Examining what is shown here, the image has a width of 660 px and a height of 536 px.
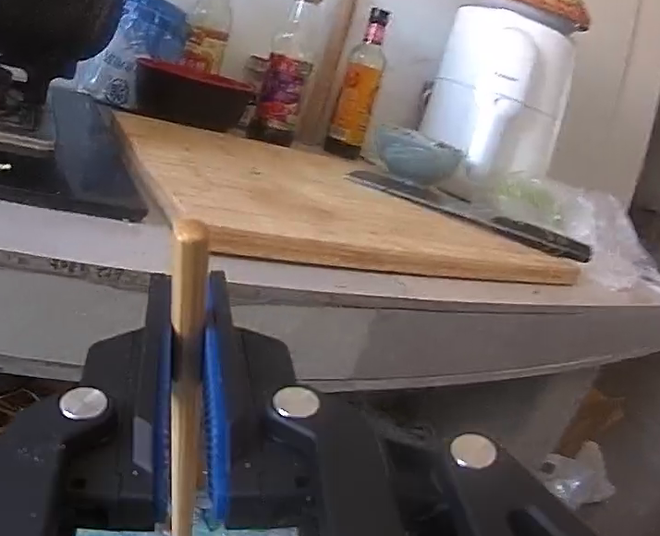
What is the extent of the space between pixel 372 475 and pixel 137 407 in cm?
3.6

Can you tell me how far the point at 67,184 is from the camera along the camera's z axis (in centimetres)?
35.0

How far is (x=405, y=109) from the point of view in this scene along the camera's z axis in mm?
1003

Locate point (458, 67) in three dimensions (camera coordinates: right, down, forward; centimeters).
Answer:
(21.5, -30.3, 85.3)

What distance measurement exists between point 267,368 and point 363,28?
0.901 meters

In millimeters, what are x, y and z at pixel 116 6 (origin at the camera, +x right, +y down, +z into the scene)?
(-183, -230, 436)

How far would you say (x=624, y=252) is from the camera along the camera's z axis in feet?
2.512

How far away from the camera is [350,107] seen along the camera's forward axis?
884 millimetres

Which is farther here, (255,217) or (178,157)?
(178,157)

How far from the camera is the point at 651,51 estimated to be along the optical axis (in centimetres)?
135.5

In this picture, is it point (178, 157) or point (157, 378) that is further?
point (178, 157)

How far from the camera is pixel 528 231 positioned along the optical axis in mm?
603

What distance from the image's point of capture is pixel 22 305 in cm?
26.9

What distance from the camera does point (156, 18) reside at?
0.690 metres

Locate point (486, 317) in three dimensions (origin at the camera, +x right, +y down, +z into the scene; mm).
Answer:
(129, 43, 456)

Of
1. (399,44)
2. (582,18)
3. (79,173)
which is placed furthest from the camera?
(399,44)

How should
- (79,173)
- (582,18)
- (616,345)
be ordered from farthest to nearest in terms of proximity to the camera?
(582,18)
(616,345)
(79,173)

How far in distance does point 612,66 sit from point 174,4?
3.678 ft

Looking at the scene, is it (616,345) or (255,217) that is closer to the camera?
(255,217)

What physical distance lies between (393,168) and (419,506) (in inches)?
25.95

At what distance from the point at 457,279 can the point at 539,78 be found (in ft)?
1.561

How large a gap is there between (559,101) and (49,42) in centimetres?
75.7

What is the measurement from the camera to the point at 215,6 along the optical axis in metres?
0.719
